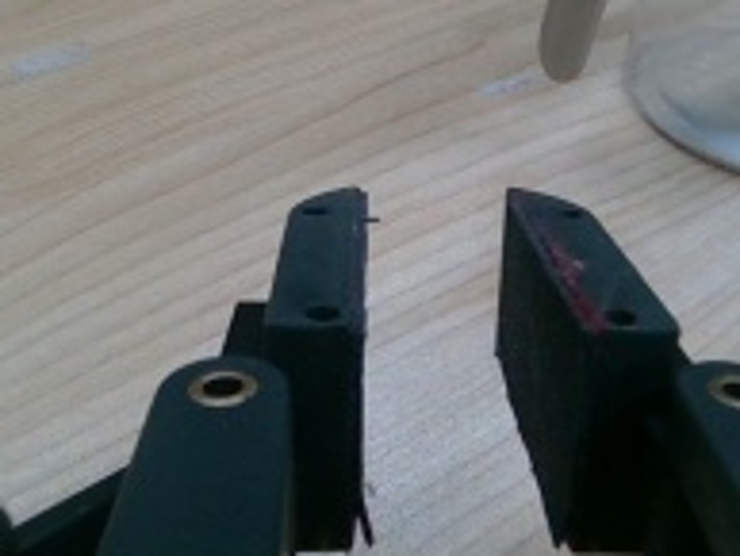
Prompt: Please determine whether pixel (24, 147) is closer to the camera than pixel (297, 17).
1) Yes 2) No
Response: 1

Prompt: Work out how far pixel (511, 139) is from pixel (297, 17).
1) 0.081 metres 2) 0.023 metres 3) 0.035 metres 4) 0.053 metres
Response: 1

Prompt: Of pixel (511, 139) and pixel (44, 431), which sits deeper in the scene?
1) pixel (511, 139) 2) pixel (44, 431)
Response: 1

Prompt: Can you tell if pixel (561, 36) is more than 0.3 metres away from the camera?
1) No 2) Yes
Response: 1

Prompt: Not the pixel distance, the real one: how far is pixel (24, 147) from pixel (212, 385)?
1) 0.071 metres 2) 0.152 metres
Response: 2

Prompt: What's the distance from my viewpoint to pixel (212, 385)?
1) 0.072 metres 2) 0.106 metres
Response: 1

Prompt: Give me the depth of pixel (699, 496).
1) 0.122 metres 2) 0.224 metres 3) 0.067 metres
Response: 3

